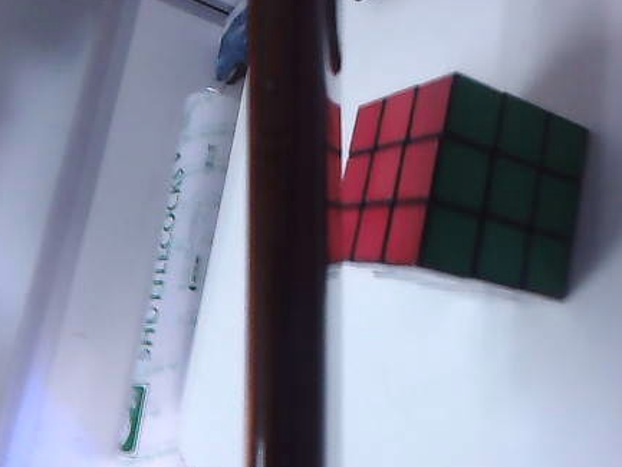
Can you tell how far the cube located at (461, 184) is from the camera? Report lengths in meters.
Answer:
0.182 m
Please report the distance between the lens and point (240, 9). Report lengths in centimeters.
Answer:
73.5 cm
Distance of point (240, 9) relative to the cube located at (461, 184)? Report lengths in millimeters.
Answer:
612 mm
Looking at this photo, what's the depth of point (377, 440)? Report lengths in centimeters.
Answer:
28.4 cm
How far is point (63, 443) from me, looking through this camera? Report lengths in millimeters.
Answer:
683 mm
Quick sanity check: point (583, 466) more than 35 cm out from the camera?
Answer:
no
